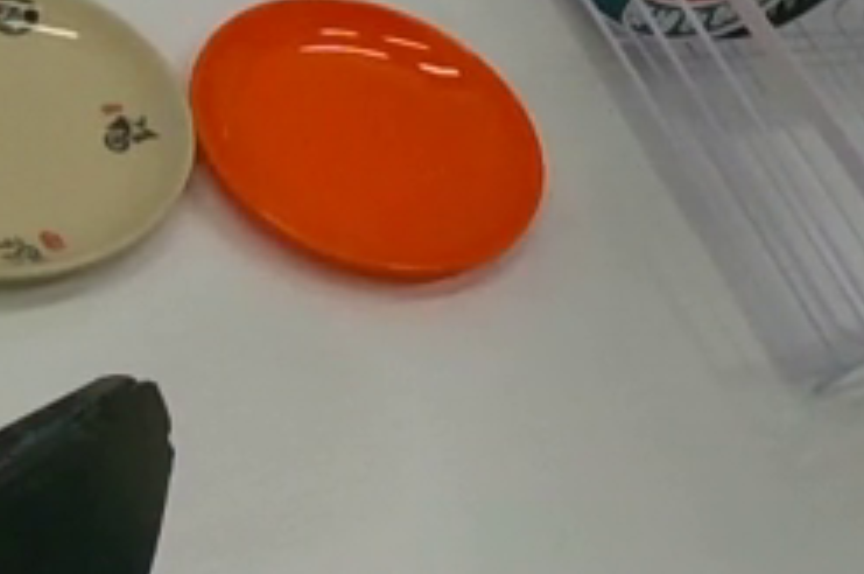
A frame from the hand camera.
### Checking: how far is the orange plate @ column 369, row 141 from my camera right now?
57.8 centimeters

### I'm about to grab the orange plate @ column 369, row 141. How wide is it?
15.0 centimeters

